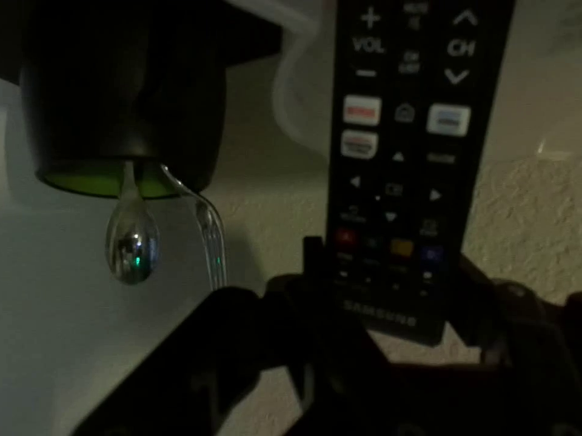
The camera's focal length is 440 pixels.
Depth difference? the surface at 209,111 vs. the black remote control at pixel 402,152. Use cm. 10.8 centimeters
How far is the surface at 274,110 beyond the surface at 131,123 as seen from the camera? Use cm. 10.1 centimeters
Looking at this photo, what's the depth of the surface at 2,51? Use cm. 29.8 centimeters
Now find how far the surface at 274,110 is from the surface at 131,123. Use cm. 12.2 centimeters
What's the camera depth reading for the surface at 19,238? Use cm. 42.3 centimeters
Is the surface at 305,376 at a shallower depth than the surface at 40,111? Yes
